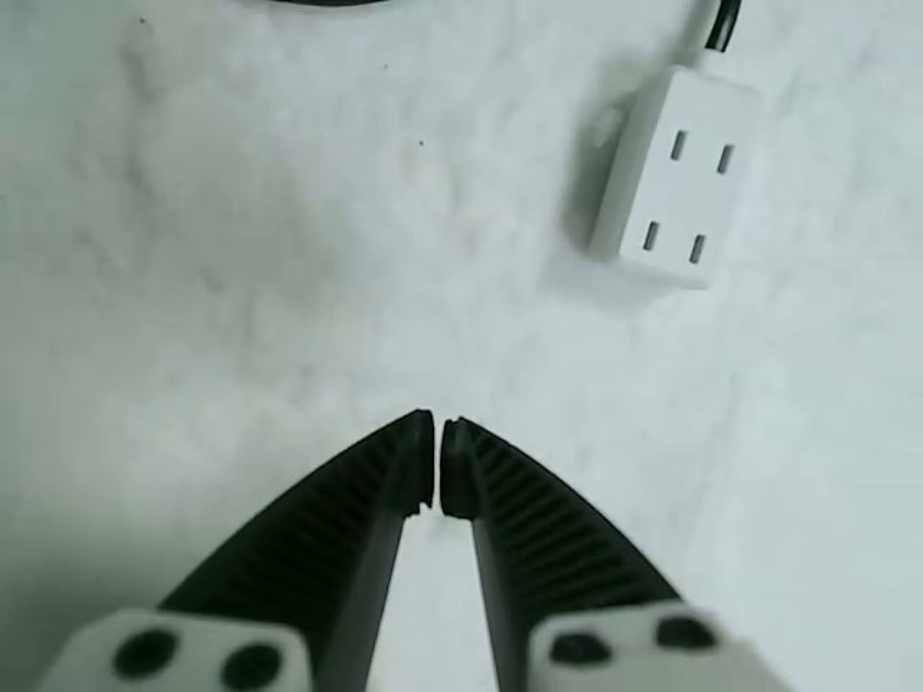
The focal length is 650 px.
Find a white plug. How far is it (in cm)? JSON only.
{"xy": [687, 143], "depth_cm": 15.5}
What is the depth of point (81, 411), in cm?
17.5
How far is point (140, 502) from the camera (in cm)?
17.9
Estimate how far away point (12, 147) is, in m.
0.164
